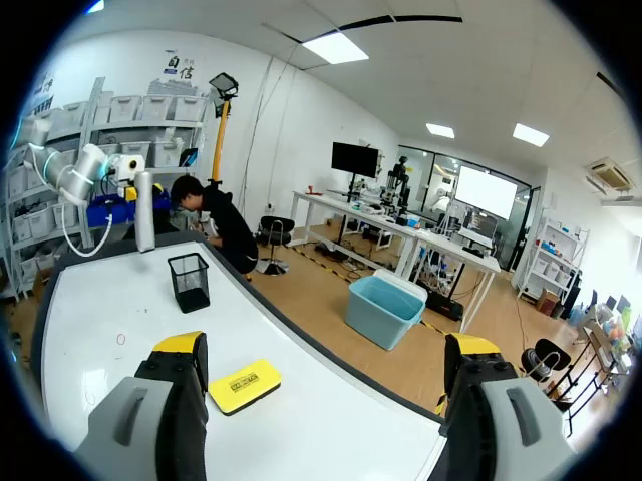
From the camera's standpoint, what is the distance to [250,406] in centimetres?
22.3

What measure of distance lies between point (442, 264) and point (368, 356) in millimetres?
2065

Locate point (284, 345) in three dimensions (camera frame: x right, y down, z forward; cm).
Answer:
(-7.8, 18.6, 35.7)

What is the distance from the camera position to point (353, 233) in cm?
396.5

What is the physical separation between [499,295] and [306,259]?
3.06m

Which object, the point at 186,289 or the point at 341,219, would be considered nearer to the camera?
the point at 186,289

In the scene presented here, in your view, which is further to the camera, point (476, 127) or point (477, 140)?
point (477, 140)

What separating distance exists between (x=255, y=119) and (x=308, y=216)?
1.56m

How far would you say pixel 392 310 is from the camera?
160.3cm

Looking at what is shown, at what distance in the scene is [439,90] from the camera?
6.966 feet

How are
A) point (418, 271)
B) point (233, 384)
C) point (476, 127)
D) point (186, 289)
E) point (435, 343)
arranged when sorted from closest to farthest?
point (233, 384), point (186, 289), point (435, 343), point (418, 271), point (476, 127)

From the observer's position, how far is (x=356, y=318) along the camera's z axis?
1.50 metres

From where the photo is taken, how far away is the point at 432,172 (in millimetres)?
4855

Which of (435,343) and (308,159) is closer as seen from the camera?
(435,343)

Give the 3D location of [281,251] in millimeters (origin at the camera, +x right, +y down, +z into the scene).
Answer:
(-568, 72, 2634)

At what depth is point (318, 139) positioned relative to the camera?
10.584 feet

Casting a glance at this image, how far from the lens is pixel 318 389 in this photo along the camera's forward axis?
0.28 m

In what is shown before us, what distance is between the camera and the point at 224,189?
239.8 centimetres

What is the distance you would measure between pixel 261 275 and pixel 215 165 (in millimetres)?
1150

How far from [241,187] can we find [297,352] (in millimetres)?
2647

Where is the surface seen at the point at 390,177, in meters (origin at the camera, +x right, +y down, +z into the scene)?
(1.141, -1.196, 3.499)

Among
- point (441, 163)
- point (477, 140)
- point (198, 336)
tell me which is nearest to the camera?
point (198, 336)

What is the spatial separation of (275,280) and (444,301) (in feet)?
5.95
